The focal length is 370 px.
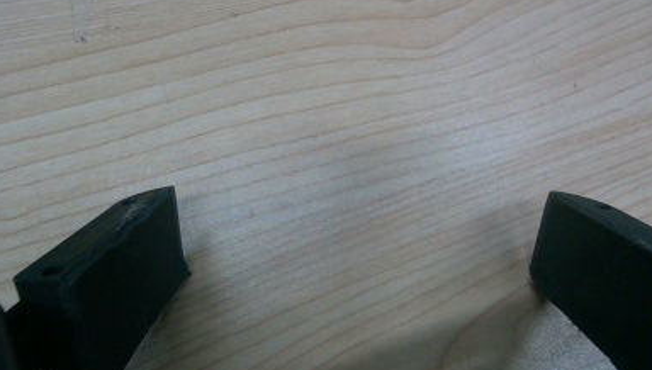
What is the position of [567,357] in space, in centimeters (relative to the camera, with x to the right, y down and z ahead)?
(5.8, 4.2, 8.8)

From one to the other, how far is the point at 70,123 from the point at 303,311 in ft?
0.312

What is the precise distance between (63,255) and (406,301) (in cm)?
7.4

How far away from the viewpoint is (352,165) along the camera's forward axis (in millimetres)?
110

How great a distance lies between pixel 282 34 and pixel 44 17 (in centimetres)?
9.0

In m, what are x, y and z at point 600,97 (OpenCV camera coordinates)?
(0.090, -0.029, 0.122)

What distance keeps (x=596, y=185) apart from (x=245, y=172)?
103 mm

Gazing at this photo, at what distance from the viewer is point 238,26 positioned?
0.444ft

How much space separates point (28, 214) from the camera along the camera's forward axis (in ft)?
0.338

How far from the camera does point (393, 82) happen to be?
124 millimetres

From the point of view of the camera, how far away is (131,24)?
13.6 cm

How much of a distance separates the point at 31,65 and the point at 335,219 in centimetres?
12.0

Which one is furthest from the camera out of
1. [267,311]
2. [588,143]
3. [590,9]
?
[590,9]

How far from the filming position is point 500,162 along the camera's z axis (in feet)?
0.365

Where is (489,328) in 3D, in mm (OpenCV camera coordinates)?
(41, 36, 90)

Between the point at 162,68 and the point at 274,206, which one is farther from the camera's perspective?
the point at 162,68

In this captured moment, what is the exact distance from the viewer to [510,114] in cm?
11.9

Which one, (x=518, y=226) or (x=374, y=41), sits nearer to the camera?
(x=518, y=226)

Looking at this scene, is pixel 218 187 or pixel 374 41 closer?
pixel 218 187

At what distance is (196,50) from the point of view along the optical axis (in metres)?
0.130

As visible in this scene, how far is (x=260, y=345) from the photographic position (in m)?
0.088

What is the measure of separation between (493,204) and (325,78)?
0.066 m

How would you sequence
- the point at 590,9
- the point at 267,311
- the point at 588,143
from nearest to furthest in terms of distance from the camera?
1. the point at 267,311
2. the point at 588,143
3. the point at 590,9
